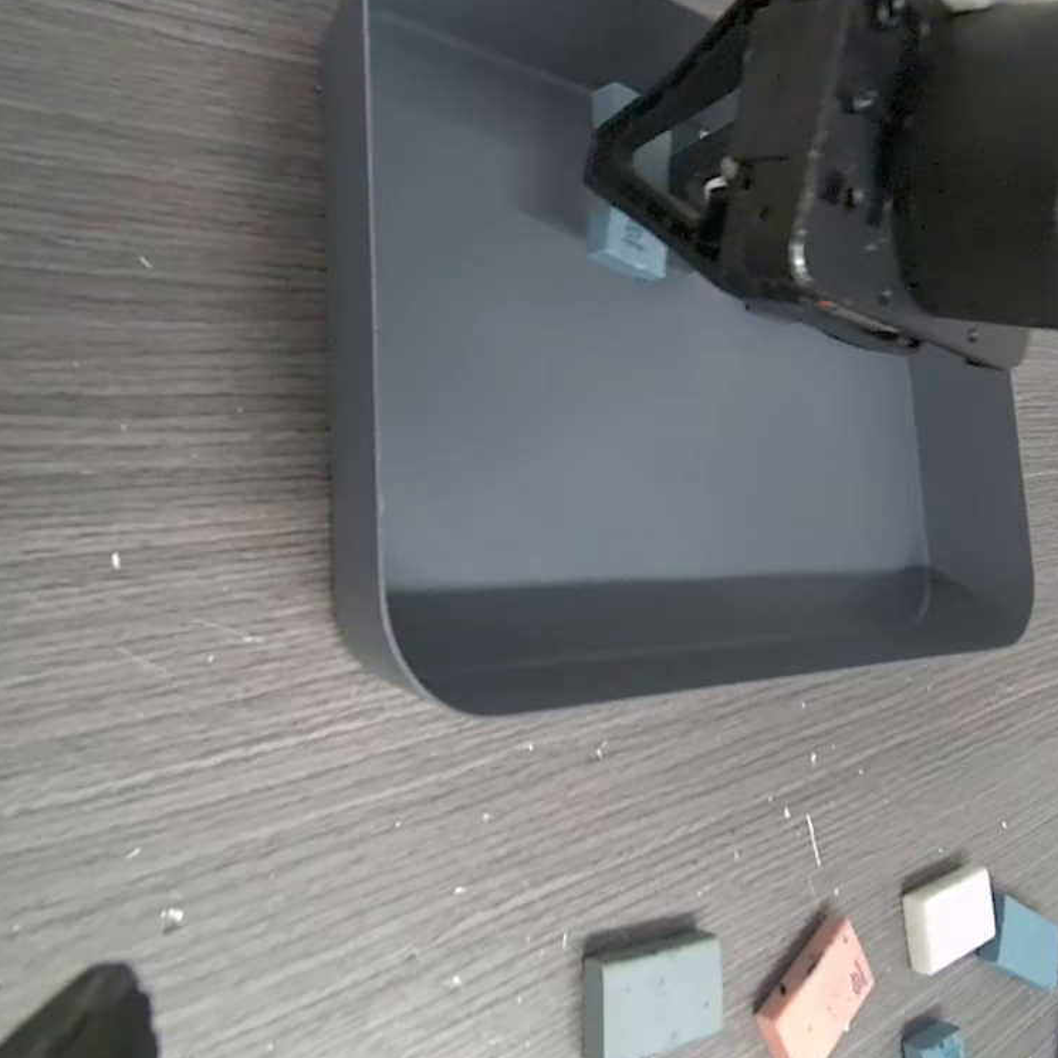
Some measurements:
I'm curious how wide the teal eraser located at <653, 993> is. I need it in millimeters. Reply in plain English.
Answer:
The width across the teal eraser located at <653, 993> works out to 29 mm.
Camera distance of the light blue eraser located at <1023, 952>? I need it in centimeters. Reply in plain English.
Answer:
The distance between the lens and the light blue eraser located at <1023, 952> is 38.5 cm.
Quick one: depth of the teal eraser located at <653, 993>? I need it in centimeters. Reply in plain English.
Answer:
The distance between the lens and the teal eraser located at <653, 993> is 26.5 cm.
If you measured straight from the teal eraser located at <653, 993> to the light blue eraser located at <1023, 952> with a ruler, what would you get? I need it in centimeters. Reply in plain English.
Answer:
The distance of the teal eraser located at <653, 993> from the light blue eraser located at <1023, 952> is about 20.2 cm.
